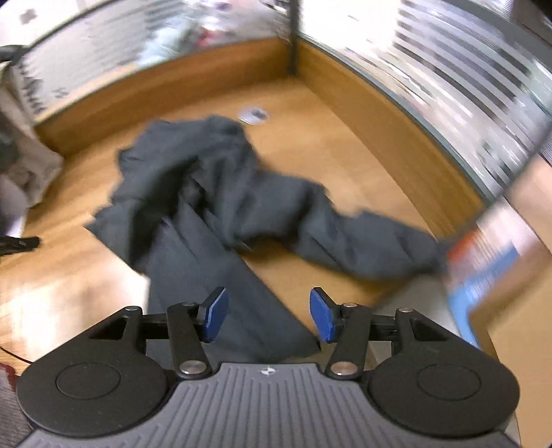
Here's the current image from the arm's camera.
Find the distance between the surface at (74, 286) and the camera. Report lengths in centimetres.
Somewhere near 32 cm.
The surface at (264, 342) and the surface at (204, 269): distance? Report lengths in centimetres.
12 cm
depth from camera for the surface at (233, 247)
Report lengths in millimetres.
324 mm or so.
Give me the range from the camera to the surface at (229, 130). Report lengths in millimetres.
399 mm.
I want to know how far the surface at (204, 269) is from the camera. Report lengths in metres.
It's roughly 0.31 m from the lens.
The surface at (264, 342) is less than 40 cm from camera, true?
yes
